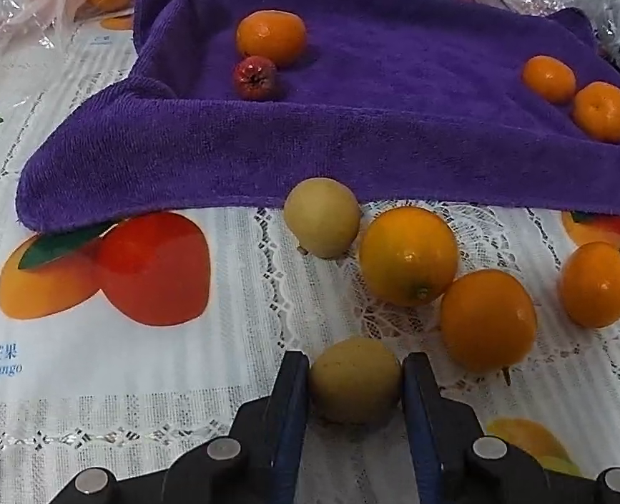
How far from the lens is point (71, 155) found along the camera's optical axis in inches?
5.74

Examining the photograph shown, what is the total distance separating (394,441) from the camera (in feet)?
0.39

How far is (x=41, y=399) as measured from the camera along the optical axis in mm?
112

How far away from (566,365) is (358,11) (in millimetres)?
288

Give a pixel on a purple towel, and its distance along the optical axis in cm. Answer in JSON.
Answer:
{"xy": [397, 115], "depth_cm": 16.1}

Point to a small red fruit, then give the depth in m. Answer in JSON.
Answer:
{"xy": [256, 77], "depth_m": 0.202}

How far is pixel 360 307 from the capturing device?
0.15 meters

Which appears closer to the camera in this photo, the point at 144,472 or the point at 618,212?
the point at 144,472

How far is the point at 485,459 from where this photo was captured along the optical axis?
70 millimetres

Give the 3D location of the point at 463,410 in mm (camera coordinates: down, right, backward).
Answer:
(35, 33, -88)

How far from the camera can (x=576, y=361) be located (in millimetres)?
140

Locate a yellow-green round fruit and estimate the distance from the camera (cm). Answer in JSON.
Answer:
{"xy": [355, 392], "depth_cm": 10.9}

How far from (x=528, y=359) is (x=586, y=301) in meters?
0.03

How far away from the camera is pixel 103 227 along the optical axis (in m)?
0.16

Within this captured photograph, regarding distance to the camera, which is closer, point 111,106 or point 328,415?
point 328,415

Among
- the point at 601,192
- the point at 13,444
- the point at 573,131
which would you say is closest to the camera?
the point at 13,444

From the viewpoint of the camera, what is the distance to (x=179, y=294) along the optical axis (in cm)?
14.3

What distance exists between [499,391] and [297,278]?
79 millimetres

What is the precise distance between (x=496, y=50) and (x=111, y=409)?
0.36 meters

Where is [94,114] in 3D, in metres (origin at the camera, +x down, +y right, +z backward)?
(-0.050, -0.081, -0.145)
